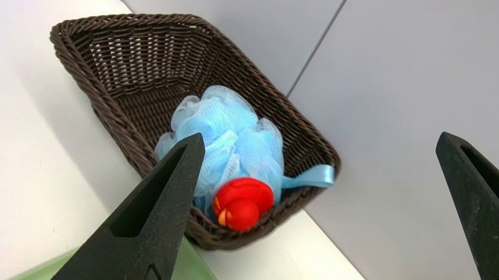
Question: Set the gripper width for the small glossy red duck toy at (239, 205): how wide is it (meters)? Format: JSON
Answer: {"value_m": 0.049}

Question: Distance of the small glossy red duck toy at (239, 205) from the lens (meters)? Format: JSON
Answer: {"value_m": 0.245}

